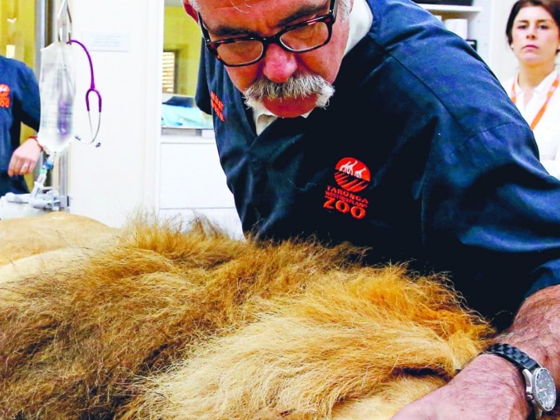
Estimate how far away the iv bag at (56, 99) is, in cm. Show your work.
Edge pixels: (58, 41), (55, 155)
Real span ≈ 31.3 cm
Span in the image = √((58 - 55)² + (155 - 41)²) = 114 px
Focal length ≈ 860 px
Distance from the camera = focal length × real span / span in the image = 860 × 31.3 / 114 = 236.1 cm
